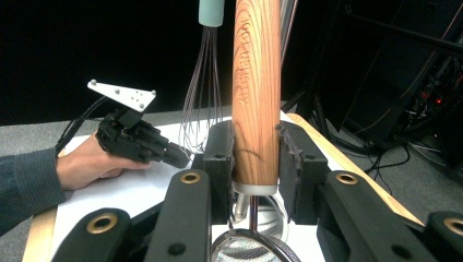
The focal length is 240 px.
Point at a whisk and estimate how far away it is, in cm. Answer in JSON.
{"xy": [211, 23], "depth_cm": 20.8}
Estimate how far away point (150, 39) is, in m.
1.111
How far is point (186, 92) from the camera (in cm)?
135.5
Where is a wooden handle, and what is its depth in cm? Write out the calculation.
Pixel: (258, 54)
Opposite edges: (233, 96), (280, 96)
Apparent size = 280 − 233 = 47 px
Actual size ≈ 2.1 cm
Depth = focal length × actual size ÷ apparent size = 240 × 2.1 ÷ 47 = 10.7 cm
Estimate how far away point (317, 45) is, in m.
1.357
